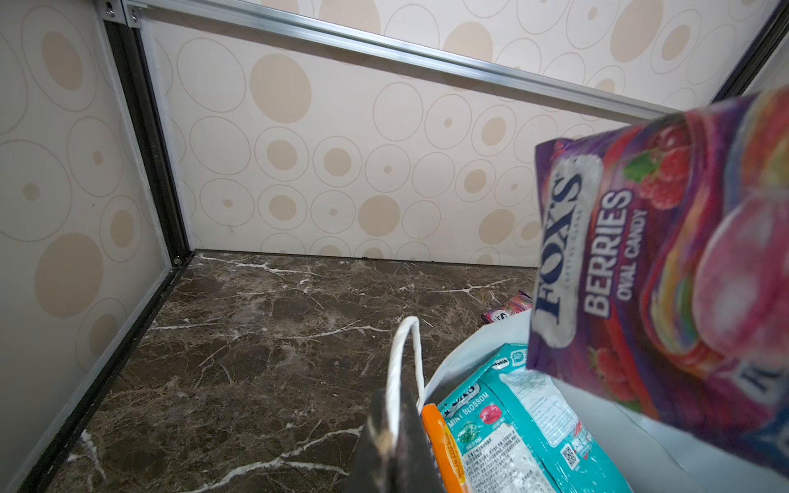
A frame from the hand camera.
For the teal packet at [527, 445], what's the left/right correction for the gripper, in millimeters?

101 millimeters right

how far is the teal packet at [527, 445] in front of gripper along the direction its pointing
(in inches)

2.2 inches

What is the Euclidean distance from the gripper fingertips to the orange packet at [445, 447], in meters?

0.109 meters

